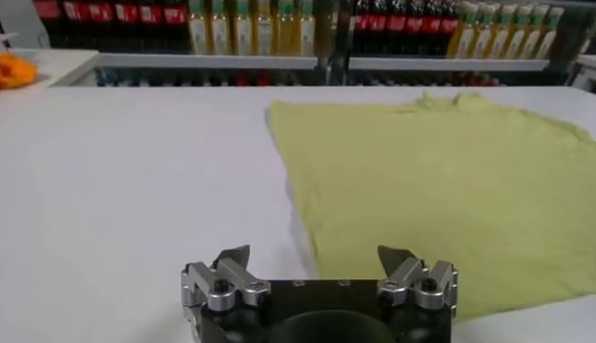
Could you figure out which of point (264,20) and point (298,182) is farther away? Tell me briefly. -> Point (264,20) is further.
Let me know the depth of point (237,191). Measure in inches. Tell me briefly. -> 14.0 inches from the camera.
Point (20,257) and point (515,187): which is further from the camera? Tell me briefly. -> Point (515,187) is further away.
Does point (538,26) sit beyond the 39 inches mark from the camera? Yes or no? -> Yes.
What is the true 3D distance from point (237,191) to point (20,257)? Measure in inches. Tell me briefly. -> Just about 7.8 inches.
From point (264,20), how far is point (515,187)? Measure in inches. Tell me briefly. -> They're about 36.4 inches apart.
